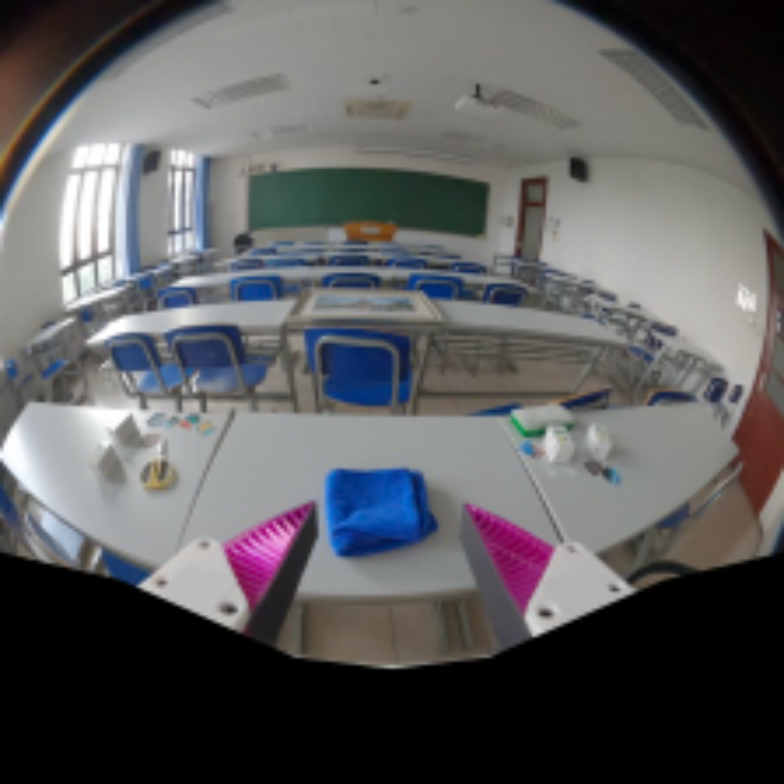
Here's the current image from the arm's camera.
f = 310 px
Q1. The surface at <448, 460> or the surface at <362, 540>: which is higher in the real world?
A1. The surface at <362, 540>

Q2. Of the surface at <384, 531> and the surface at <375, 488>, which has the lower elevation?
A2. The surface at <375, 488>

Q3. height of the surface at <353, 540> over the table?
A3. ~2.9 cm

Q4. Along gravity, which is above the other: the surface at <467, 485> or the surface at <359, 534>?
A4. The surface at <359, 534>

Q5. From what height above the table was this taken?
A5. ~39.9 cm

